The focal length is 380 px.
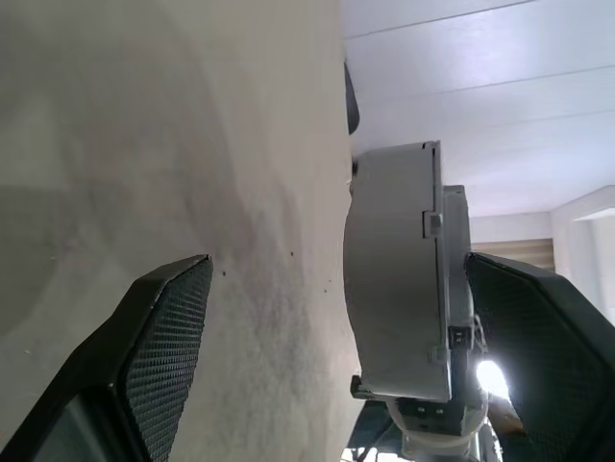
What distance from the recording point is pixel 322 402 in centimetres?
34.4

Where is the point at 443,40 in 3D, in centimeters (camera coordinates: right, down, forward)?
(32.2, -45.4, 87.3)

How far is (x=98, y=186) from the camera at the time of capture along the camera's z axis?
10.4 centimetres

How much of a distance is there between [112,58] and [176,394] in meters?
0.098

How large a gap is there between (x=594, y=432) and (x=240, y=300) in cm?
15.6

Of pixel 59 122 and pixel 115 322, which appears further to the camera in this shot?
pixel 59 122

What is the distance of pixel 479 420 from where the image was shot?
7.88 inches

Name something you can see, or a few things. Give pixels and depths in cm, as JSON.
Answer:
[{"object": "housing", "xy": [393, 280], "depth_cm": 10.2}]

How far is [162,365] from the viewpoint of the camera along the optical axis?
0.229 ft

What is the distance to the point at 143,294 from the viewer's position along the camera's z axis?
0.074 m

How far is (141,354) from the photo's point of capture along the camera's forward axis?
0.062 metres

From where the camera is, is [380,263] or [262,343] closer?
[380,263]

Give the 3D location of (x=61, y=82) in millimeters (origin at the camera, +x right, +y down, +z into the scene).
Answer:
(-63, -39, 94)

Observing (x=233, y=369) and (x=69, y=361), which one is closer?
(x=69, y=361)

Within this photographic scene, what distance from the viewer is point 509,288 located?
81 mm

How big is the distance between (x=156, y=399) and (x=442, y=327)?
0.238 feet

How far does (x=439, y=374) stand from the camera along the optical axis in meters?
0.107

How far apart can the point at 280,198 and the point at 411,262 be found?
0.166 metres
